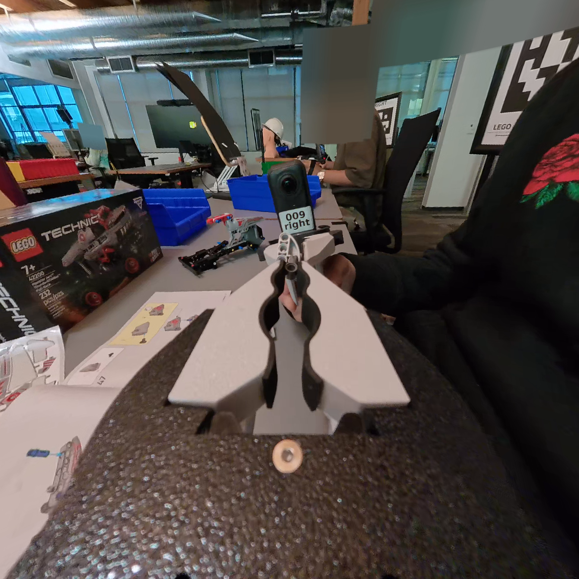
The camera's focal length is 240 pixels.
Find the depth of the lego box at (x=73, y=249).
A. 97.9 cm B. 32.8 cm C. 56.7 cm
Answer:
B
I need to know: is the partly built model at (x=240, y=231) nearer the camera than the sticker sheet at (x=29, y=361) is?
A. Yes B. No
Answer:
B
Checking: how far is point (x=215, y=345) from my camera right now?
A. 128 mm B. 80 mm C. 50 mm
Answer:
B
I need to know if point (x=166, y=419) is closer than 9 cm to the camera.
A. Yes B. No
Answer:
A
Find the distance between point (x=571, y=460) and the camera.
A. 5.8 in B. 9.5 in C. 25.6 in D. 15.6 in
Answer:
A
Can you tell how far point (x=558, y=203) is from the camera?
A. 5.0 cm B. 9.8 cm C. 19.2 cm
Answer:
C
